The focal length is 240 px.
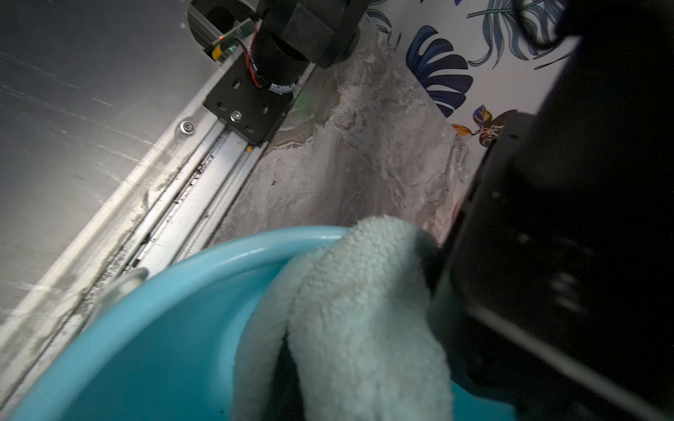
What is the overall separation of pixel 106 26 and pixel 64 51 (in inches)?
1.68

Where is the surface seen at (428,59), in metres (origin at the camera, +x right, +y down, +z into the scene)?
(0.237, -0.322, 0.549)

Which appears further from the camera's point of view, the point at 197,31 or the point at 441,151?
the point at 441,151

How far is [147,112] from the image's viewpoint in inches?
9.02

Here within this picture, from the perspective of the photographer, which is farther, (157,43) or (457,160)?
(457,160)

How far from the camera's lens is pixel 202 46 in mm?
265

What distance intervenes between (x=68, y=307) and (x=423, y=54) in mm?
693

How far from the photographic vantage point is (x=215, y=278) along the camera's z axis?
0.268 ft

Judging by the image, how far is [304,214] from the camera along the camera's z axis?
319mm

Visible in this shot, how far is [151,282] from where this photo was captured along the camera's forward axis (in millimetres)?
75

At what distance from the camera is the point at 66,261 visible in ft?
0.613

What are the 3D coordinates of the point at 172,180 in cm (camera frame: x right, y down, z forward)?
(-15.6, -2.4, 23.6)

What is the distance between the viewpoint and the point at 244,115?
0.280 metres

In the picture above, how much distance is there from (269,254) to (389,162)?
0.387 m

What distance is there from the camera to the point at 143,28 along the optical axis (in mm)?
236

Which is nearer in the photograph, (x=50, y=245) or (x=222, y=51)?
(x=50, y=245)

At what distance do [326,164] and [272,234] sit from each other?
10.55 inches
